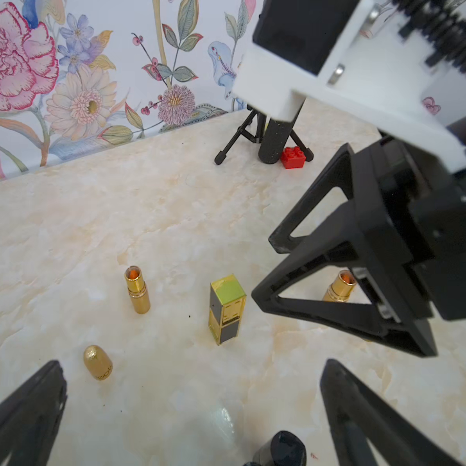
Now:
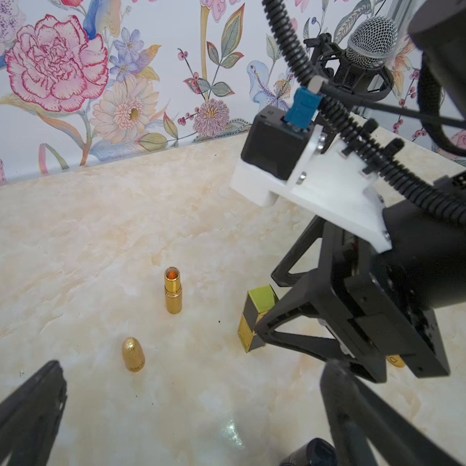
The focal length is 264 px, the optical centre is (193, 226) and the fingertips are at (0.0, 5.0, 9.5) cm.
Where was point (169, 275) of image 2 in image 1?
[130, 275]
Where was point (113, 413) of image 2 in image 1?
[80, 426]
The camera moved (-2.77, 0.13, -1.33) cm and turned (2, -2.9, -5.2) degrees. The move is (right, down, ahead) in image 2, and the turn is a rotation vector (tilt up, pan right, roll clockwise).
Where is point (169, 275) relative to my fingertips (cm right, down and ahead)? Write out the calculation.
Match in image 1: (130, 275)
Lens distortion: small
Without the rotation = (130, 275) rotated by (-2, 2.9, 5.2) degrees = (139, 279)
Disparity in x = 139 - 169 = -30 px
Pixels from centre = 139 - 193 = -54 px
Depth = (focal length * move right - pixels from centre * move ahead) / disparity = (264 * (-2.77) - (-54) * (-1.33)) / (-30) = (-731.28 - 71.82) / (-30) = -803.1 / (-30) = 26.8 cm
Right of the camera: about -2.4 cm
Down from the camera: about 4.6 cm
Offset = (right, down, depth) - fingertips = (-2.4, 4.6, 26.8) - (0.0, 5.0, 9.5) = (-2.4, -0.4, 17.3) cm
Would closing now pinch that exact spot? no
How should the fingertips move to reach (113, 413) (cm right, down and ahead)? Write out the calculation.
Match in image 1: (80, 426)
Lens distortion: small
Without the rotation = (80, 426) rotated by (-2, 2.9, 5.2) degrees = (75, 426)
Disparity in x = 75 - 113 = -38 px
Pixels from centre = 75 - 193 = -118 px
Depth = (focal length * move right - pixels from centre * move ahead) / disparity = (264 * (-2.77) - (-118) * (-1.33)) / (-38) = (-731.28 - 156.94) / (-38) = -888.22 / (-38) = 23.4 cm
Right of the camera: about -7.1 cm
Down from the camera: about 15.5 cm
Offset = (right, down, depth) - fingertips = (-7.1, 15.5, 23.4) - (0.0, 5.0, 9.5) = (-7.1, 10.5, 13.9) cm
Would closing now pinch that exact spot? no
